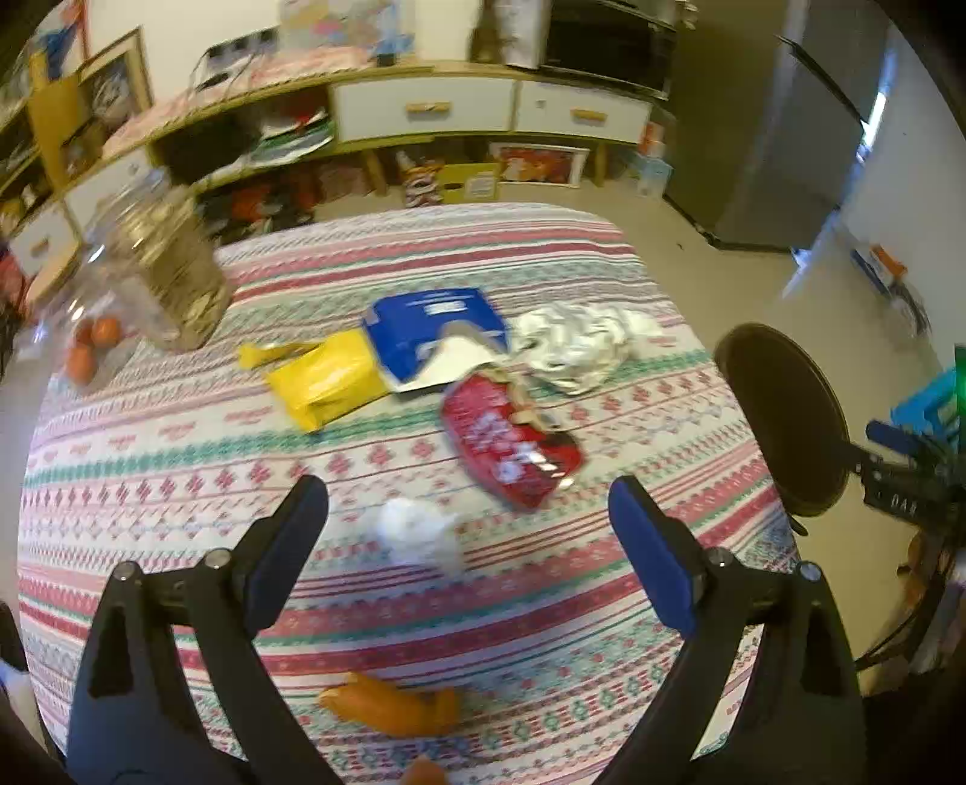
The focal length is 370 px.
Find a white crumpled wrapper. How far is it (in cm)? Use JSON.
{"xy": [580, 345], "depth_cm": 23.4}
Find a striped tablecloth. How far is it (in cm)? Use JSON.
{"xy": [182, 435], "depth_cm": 21.8}
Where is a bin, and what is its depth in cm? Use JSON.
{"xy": [785, 423], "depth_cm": 40.4}
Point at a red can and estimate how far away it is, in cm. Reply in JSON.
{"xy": [511, 447], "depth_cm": 19.2}
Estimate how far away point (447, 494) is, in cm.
21.8
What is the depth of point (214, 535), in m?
0.183
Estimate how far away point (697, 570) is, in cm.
6.1
